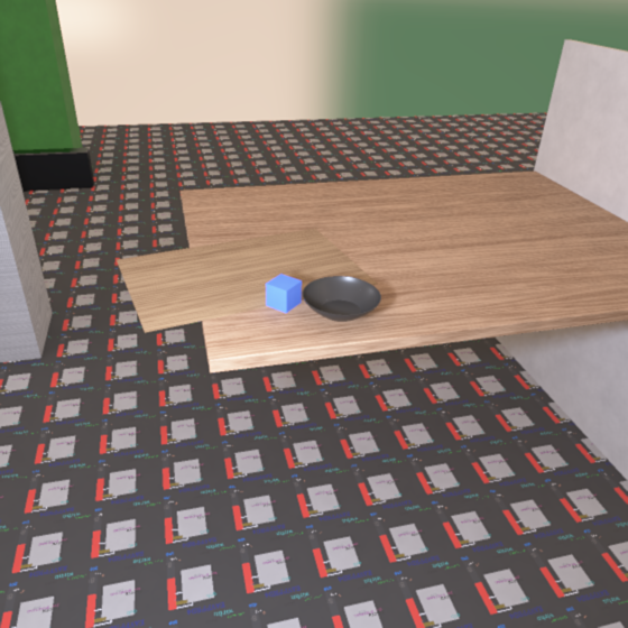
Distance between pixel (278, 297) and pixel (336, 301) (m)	0.128 meters
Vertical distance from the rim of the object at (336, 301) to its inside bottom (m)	0.037 meters
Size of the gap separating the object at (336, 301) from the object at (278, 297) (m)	0.008 meters
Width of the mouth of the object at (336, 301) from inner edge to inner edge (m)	0.154 meters
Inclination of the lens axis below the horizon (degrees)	32 degrees
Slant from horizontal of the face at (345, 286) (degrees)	46 degrees
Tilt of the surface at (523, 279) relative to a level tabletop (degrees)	0 degrees
